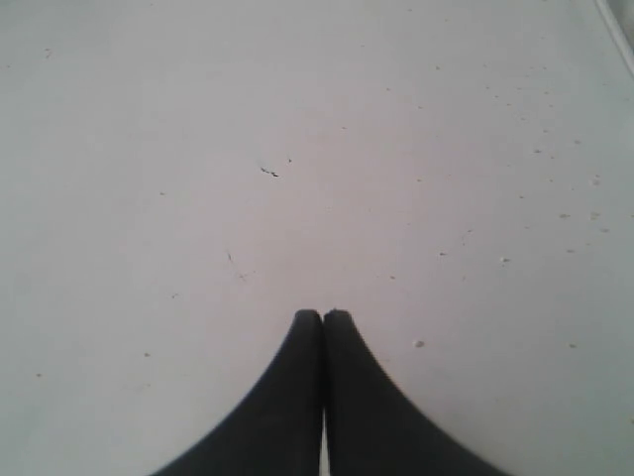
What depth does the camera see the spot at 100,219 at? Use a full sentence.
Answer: The spot at 100,219 appears at a camera distance of 0.299 m.
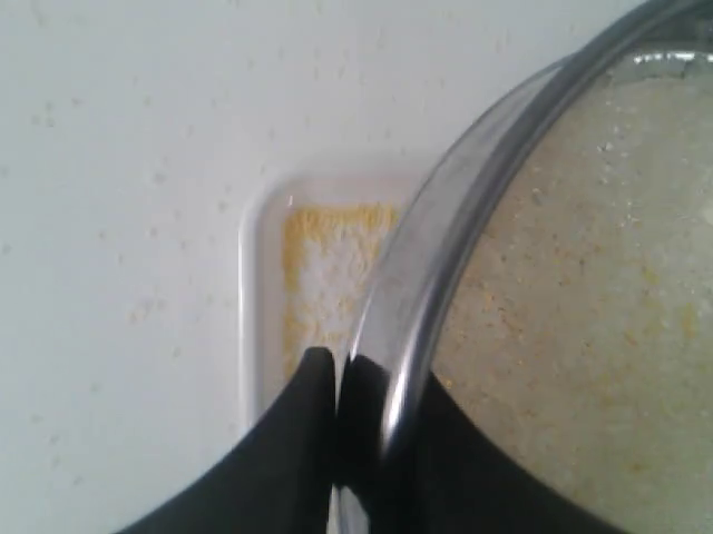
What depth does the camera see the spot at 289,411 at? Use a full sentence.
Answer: The spot at 289,411 appears at a camera distance of 0.089 m.
